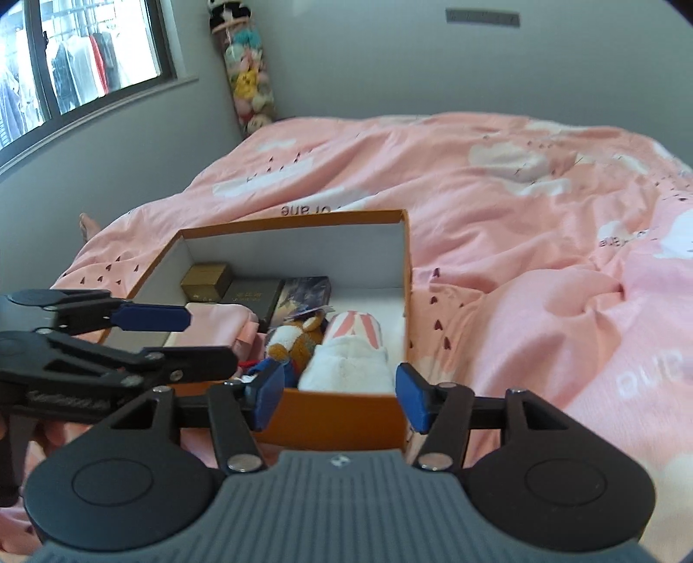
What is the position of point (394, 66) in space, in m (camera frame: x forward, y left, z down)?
(1.583, -0.316, -1.354)

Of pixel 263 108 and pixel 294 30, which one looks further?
pixel 263 108

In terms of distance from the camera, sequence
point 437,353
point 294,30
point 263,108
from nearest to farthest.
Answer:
point 437,353, point 294,30, point 263,108

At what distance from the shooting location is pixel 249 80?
1720 mm

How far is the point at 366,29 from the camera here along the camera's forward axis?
1.45 m

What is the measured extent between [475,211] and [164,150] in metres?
1.70

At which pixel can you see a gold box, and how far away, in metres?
[206, 282], 0.398 metres

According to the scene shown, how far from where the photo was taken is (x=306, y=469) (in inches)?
2.07

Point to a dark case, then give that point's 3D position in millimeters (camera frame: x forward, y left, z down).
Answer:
(253,297), at (397, 109, 4)

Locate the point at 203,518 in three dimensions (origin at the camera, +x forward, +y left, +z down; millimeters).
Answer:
(39, 22, 35)

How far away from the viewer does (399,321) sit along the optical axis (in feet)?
1.21

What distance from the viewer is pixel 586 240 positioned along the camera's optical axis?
417 mm

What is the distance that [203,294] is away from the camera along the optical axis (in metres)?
0.41

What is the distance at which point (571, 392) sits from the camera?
174mm

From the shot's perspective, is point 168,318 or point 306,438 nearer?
point 168,318

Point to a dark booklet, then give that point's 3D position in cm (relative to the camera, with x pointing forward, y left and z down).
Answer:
(302, 295), at (40.1, 4.7, 0.1)

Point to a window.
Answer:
(77, 61)

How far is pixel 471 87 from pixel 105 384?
6.755 feet

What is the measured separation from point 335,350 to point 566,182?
0.59 meters

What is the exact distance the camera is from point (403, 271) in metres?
0.39

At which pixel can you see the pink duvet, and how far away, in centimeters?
(519, 243), 41.8 centimeters

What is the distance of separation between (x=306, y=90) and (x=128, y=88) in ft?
3.77
